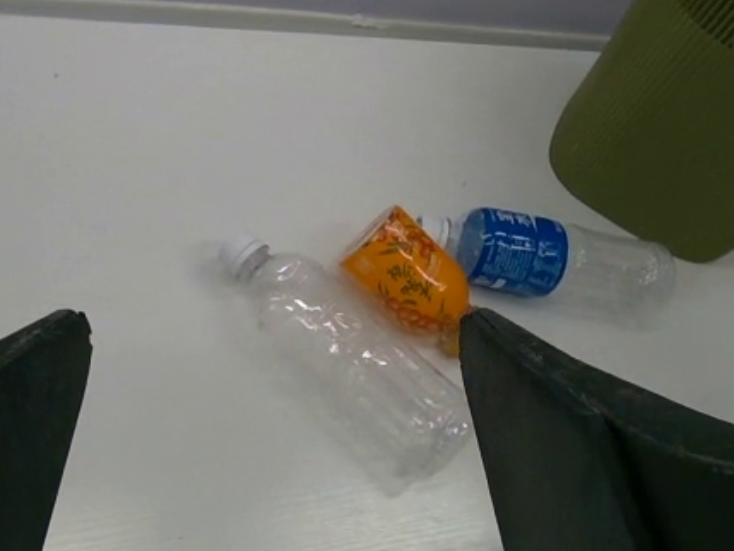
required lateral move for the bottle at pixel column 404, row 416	right
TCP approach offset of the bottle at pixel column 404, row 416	100 mm
